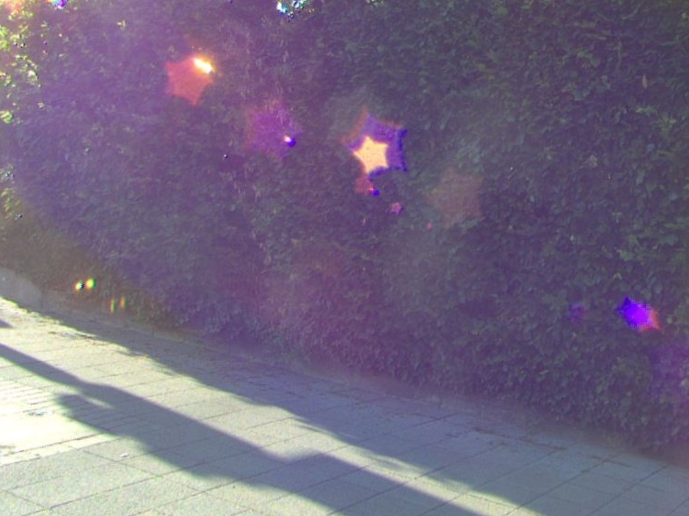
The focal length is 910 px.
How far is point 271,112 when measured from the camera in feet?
23.1

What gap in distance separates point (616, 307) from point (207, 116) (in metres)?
3.65

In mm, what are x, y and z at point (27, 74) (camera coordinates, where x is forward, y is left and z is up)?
(8220, 2684, 1524)

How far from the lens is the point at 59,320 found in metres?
8.70

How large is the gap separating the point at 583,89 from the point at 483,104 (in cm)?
70

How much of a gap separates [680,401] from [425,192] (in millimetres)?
2174

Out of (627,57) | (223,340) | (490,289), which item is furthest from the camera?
(223,340)

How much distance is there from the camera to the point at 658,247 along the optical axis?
5299mm

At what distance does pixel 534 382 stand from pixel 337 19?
9.46ft

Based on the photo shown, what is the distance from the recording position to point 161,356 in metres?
7.36

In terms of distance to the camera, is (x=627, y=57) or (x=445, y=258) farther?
(x=445, y=258)

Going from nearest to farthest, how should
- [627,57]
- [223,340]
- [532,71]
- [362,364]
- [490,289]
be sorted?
[627,57]
[532,71]
[490,289]
[362,364]
[223,340]

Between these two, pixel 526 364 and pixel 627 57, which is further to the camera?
pixel 526 364

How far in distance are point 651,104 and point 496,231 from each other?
1.30m

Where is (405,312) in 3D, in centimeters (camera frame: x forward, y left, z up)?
(642, -45, -38)

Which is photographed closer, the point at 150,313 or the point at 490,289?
the point at 490,289

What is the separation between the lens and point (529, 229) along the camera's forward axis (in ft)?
18.8

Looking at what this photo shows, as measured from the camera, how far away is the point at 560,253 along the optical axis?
567 centimetres

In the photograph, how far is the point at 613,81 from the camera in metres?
5.40

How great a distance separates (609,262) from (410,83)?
73.0 inches

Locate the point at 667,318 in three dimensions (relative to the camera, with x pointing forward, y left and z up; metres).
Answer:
(5.31, -1.97, -0.35)

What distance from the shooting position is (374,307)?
6.56m

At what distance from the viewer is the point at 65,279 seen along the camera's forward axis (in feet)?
29.3
